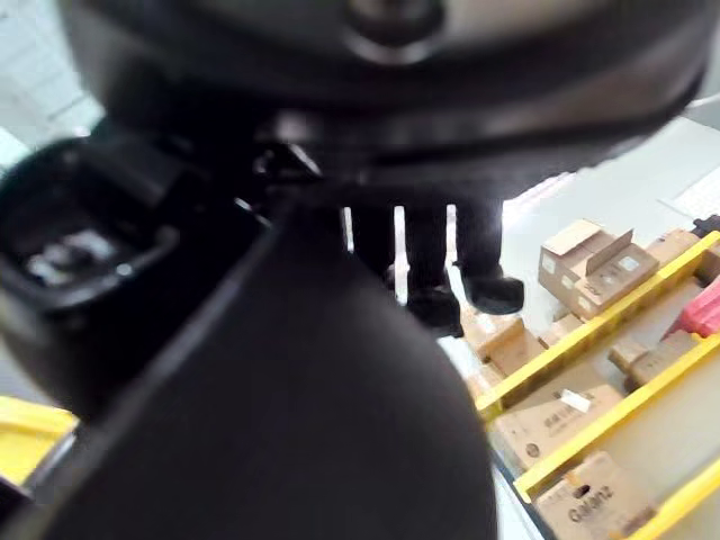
[request] From this vantage point, how far off is the spot at pixel x=467, y=216?
Options: 112 millimeters | 170 millimeters
[reply] 112 millimeters
[request] Compare the depth of the spot at pixel x=596, y=276 and the spot at pixel x=359, y=261; which is closer to the camera?
Options: the spot at pixel x=359, y=261 | the spot at pixel x=596, y=276
[reply] the spot at pixel x=359, y=261
[request] Range to the spot at pixel x=639, y=50?
Options: 19 millimeters | 28 millimeters | 12 millimeters | 44 millimeters
[reply] 44 millimeters
